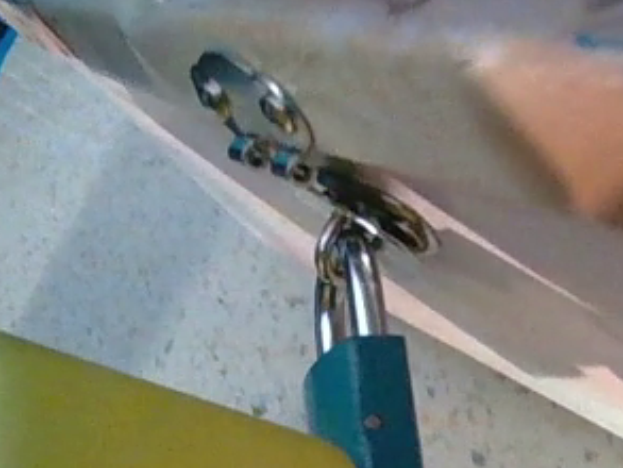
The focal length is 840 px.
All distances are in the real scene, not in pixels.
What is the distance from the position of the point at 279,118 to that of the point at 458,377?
0.116 meters

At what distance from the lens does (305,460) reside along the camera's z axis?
0.076 metres

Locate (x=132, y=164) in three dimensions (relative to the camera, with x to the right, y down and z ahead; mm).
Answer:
(-80, -30, 392)

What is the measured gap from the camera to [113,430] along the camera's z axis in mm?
66

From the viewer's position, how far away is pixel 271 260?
0.273m

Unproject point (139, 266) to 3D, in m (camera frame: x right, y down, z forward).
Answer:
(-0.067, 0.014, 0.339)

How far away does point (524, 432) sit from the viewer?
6.67 inches

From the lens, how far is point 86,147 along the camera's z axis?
1.470 feet

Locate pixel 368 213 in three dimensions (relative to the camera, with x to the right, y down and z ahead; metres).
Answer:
(0.007, -0.002, 0.094)

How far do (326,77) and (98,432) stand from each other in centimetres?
3.5

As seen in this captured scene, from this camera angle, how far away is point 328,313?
0.314ft

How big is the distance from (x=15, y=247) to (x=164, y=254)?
160mm

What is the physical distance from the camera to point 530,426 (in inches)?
6.67

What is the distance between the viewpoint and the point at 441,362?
0.646 ft

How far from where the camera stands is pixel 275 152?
9.7cm
